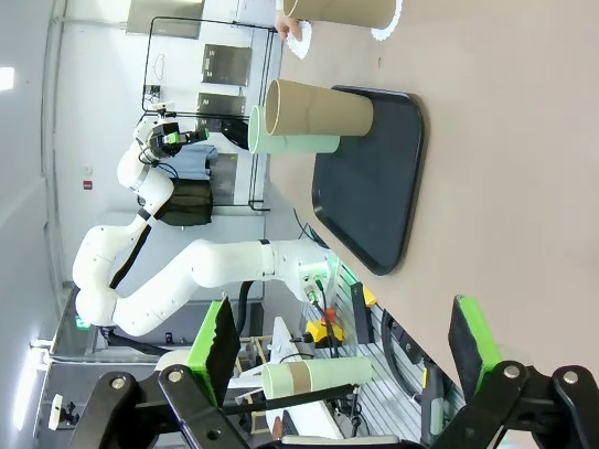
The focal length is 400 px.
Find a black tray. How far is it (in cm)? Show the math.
Location: (363, 192)
Opposite edges: (352, 250), (382, 91)
Span in the image = √((382 − 352)² + (250 − 91)²) = 162 px
True span ≈ 26.2 cm
Distance from the camera = focal length × true span / span in the image = 400 × 26.2 / 162 = 64.7 cm
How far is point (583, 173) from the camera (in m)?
0.291
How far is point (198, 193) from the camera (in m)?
4.074
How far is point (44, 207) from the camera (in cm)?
342.6
